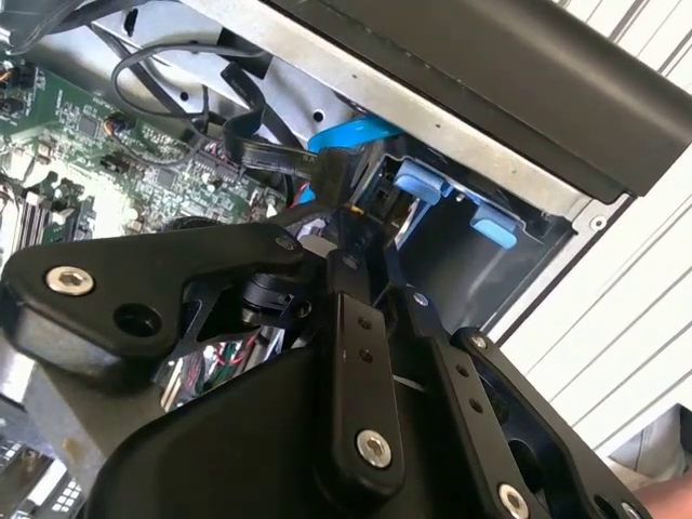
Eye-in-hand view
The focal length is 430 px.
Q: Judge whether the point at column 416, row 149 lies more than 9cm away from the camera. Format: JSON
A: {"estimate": true}
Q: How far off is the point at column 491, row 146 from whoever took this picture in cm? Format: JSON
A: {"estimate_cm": 12.9}
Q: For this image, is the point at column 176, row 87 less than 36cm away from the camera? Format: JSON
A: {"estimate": true}
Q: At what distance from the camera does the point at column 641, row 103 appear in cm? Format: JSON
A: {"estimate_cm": 12.3}
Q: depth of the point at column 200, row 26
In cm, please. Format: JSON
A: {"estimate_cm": 18.3}
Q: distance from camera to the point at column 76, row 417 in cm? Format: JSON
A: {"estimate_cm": 6.1}
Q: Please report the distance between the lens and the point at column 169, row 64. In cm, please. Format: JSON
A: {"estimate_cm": 19.2}
